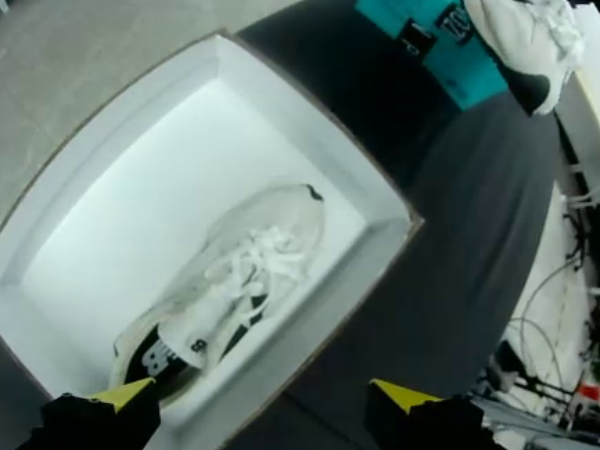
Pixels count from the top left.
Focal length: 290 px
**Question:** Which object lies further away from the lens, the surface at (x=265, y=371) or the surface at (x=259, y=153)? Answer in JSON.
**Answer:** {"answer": "surface at (x=259, y=153)"}

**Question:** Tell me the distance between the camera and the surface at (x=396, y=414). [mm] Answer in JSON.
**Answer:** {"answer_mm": 76}

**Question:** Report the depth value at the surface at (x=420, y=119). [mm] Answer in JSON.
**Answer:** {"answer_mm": 440}

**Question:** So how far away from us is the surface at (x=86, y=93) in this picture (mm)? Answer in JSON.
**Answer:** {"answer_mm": 948}

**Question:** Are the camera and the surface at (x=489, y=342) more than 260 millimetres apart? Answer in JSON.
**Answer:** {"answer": true}

